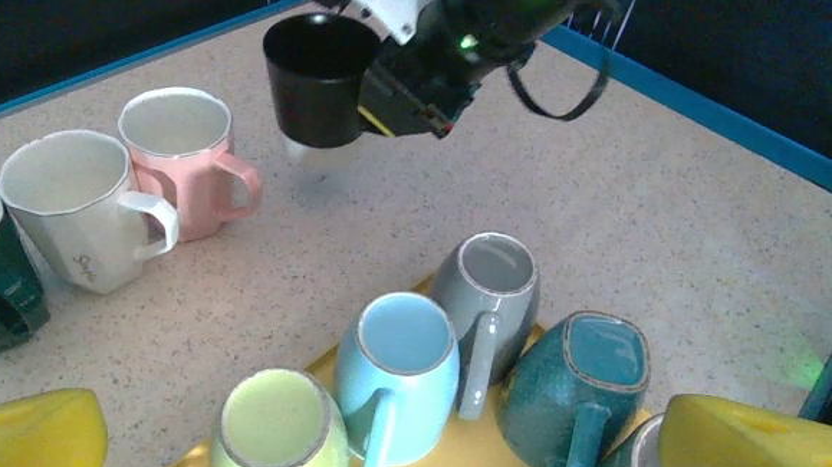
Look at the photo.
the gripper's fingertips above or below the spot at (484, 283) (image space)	below
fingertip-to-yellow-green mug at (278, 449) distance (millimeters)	200
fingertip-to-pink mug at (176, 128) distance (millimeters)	402
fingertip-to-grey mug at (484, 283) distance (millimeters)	263
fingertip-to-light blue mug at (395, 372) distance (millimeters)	213
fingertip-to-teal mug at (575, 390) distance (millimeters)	252
